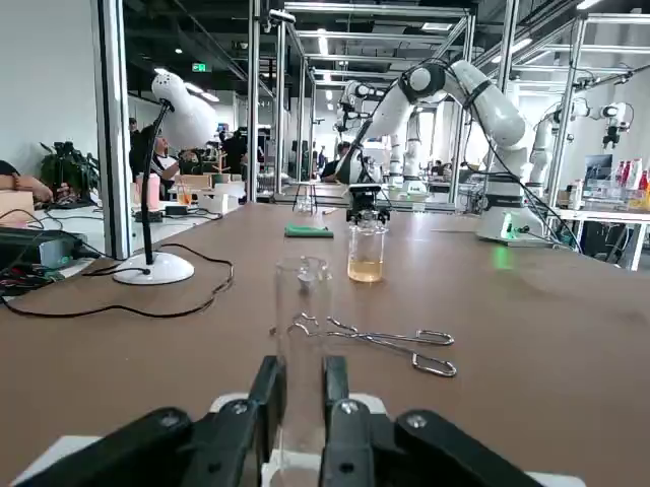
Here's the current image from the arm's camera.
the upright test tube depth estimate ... 5.6 inches.
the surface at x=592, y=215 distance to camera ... 98.8 inches.
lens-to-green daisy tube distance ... Not visible.
